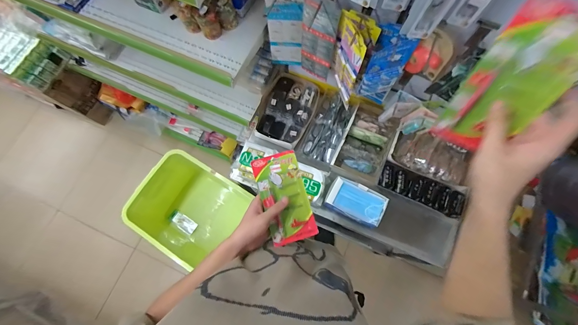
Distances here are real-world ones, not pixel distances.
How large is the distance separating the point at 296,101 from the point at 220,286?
773mm

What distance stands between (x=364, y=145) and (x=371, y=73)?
341 mm

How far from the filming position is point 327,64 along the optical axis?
0.785 metres

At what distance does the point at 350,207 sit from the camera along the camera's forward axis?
33.40 inches

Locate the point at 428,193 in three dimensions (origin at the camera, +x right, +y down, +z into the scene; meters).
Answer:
(0.472, 0.103, 0.865)

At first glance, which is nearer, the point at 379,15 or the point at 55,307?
the point at 379,15

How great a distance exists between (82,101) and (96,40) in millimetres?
915

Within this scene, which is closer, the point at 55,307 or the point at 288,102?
the point at 288,102

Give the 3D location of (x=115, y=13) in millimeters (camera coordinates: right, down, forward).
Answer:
(-560, -480, 826)

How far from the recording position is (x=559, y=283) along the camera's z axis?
1375 mm

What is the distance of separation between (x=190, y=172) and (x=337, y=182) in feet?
2.687

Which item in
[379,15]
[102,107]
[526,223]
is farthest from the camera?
[102,107]

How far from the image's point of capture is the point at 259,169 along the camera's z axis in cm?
55.4

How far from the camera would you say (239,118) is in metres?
1.066

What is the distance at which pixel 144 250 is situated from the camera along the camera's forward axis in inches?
67.52

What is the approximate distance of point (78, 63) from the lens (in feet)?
4.805

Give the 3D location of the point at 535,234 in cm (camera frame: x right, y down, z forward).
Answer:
(139.9, 40.6, 145.2)

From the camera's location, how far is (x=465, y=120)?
0.367m

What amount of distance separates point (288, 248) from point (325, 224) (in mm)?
981

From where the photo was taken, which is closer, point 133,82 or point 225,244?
point 225,244

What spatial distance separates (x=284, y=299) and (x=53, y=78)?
192.0 centimetres

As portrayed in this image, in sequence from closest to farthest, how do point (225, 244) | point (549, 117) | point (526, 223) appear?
1. point (549, 117)
2. point (225, 244)
3. point (526, 223)

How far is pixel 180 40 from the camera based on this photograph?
783 mm
